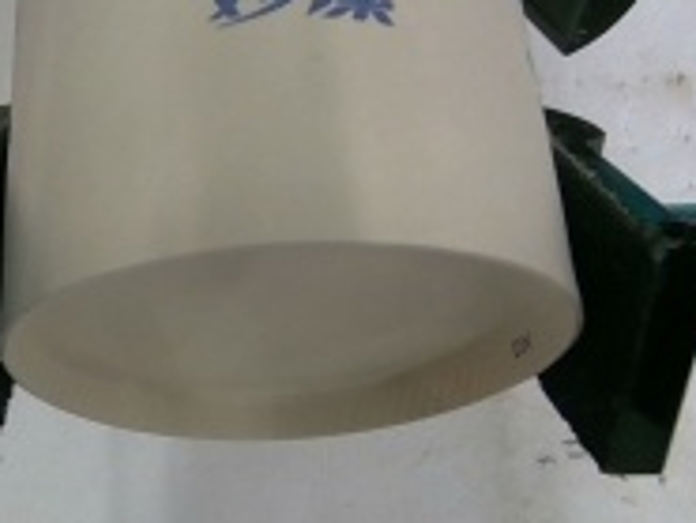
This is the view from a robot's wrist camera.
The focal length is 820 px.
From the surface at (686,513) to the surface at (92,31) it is 8 inches.
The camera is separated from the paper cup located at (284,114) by 3 inches.
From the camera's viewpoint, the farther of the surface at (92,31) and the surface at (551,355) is the surface at (551,355).
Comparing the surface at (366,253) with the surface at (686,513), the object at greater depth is the surface at (686,513).
